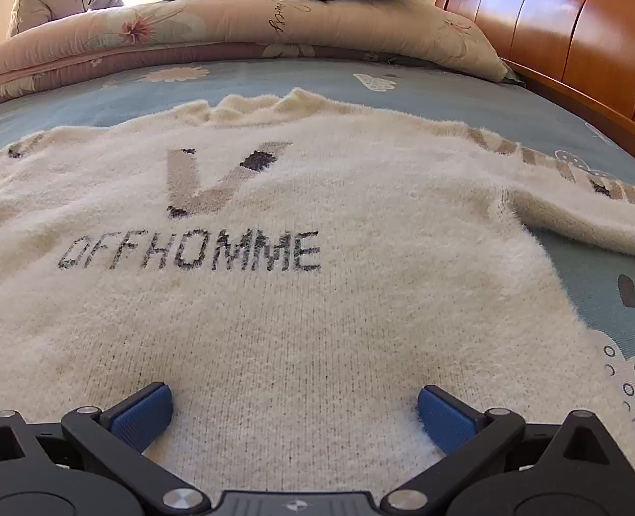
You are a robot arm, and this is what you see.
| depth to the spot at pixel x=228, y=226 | 8.6 in |
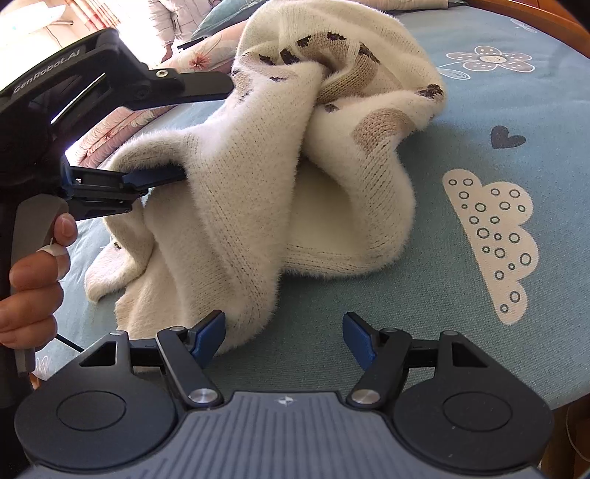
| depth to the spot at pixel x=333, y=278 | 7.5 in |
